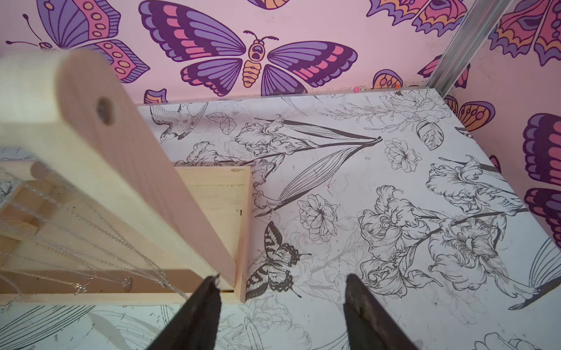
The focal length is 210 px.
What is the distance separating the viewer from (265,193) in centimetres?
31.8

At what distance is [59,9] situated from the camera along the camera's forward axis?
313mm

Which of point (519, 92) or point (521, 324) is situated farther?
point (519, 92)

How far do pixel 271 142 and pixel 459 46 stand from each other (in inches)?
15.53

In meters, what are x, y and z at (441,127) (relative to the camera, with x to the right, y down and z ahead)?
(0.292, -0.081, 0.387)

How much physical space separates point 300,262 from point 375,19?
15.58 inches

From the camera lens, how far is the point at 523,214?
29.9 centimetres

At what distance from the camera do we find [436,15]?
0.370 metres

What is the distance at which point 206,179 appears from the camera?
1.053ft

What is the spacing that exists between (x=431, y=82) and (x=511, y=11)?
14.9 cm

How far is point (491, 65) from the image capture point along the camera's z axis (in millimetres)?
373

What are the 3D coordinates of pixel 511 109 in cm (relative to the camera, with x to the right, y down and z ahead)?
(38.2, -10.2, 35.1)

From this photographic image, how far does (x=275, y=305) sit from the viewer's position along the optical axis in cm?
24.5

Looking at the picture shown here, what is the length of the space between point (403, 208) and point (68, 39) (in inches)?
22.84

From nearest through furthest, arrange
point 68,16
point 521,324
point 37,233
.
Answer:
point 521,324 → point 37,233 → point 68,16

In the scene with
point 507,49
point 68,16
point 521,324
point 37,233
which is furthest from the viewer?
point 507,49

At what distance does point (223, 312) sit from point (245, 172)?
0.519 feet

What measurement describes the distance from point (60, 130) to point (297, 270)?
0.249 meters

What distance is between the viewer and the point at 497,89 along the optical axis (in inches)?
14.49

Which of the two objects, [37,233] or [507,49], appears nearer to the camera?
[37,233]

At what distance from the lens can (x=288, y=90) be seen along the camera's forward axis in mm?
459

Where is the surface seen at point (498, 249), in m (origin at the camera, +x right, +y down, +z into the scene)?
(0.276, 0.087, 0.276)

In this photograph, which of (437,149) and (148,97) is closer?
(437,149)
